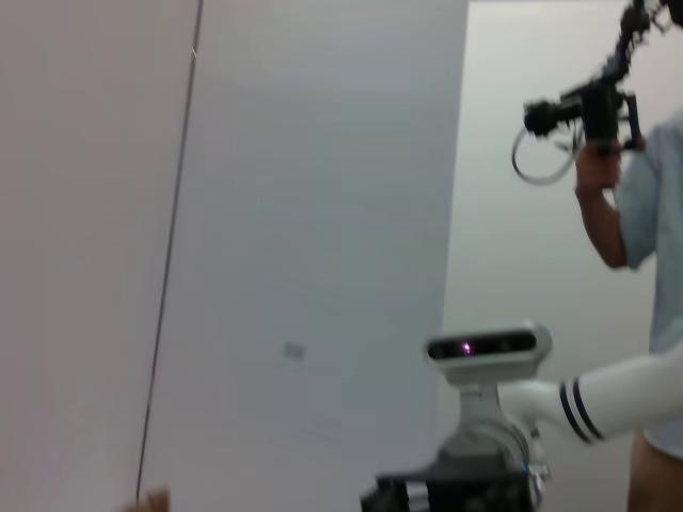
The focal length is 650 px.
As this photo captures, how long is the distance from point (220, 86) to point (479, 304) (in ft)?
4.413

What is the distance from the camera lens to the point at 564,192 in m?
2.060

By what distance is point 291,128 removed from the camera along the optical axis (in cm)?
93.5

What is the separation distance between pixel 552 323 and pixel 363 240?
1.319 m

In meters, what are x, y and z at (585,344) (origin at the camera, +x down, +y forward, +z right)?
(0.261, 2.004, 0.767)

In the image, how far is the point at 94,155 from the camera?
755 mm

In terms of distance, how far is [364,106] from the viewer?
0.915 meters

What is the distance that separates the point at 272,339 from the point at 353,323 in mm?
118

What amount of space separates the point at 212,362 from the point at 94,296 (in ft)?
0.677

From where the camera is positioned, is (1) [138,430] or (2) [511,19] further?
(2) [511,19]

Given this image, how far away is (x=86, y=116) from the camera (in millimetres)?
733

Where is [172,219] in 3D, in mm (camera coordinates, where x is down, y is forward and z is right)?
(-58, 957, -238)

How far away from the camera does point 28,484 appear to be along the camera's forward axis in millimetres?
696

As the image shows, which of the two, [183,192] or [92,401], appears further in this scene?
[183,192]

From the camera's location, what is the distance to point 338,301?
2.927 feet

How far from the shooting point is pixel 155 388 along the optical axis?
3.058ft

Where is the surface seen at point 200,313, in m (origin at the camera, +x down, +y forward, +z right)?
(0.078, 0.936, -0.193)

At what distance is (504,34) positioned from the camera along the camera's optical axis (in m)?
2.059

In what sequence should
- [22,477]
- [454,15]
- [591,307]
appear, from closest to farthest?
[22,477] < [454,15] < [591,307]

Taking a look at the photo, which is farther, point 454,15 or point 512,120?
point 512,120

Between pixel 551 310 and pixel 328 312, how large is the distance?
4.370ft

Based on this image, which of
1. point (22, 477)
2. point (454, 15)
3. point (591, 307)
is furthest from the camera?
point (591, 307)

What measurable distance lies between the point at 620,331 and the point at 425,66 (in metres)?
1.403
